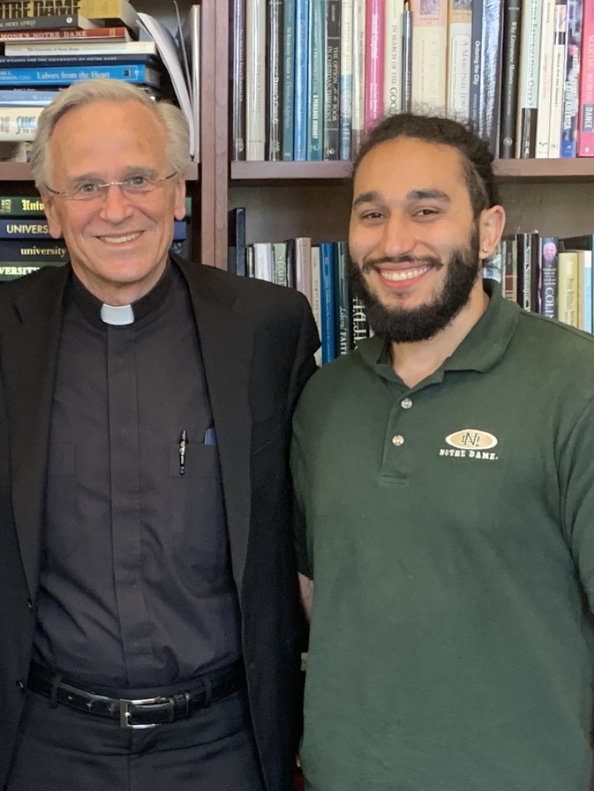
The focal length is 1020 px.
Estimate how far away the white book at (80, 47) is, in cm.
202.0
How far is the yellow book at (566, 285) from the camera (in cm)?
203.5
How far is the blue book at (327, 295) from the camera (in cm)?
209.0
